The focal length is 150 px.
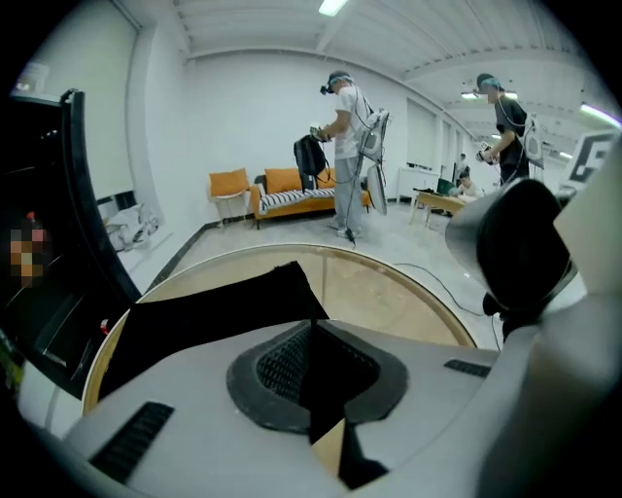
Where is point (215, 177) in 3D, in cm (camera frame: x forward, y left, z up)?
(165.7, 131.4, 93.3)

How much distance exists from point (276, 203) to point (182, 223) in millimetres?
1098

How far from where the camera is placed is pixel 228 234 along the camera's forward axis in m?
1.686

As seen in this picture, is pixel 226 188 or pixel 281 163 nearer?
pixel 226 188

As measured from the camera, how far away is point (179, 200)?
125.6cm

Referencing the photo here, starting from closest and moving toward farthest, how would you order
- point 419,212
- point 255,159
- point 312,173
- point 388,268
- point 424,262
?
point 388,268 → point 424,262 → point 312,173 → point 255,159 → point 419,212

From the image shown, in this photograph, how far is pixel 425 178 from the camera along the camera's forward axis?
2.536 m

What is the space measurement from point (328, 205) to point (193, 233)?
5.877ft

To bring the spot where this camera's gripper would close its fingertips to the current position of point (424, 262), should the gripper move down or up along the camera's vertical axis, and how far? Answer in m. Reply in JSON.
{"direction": "down", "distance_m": 0.080}

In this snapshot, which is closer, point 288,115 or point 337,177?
point 337,177

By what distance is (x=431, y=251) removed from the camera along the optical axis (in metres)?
1.208

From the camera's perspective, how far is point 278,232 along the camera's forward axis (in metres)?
1.656

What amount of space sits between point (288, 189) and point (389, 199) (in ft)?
7.588

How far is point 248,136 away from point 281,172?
746mm

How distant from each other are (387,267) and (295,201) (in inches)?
62.76

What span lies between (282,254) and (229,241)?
142.0cm

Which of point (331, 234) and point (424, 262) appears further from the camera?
point (331, 234)

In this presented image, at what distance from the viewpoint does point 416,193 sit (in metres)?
2.619

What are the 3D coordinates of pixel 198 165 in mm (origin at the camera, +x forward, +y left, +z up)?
(1624, 1626, 1155)

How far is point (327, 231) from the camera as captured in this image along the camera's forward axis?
5.341 feet

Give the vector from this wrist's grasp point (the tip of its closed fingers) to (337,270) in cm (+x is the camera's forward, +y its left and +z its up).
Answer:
(23.4, -5.1, -0.4)

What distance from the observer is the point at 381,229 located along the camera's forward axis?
1673 mm

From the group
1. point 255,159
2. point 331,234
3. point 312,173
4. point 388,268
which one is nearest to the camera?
point 388,268

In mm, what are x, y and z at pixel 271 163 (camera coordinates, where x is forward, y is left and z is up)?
(2003, 622, 1253)

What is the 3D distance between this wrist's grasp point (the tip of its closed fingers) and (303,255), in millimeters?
265

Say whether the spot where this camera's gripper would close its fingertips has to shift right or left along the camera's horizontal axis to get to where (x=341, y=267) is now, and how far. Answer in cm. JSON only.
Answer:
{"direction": "right", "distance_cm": 6.0}

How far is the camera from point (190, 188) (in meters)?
1.516
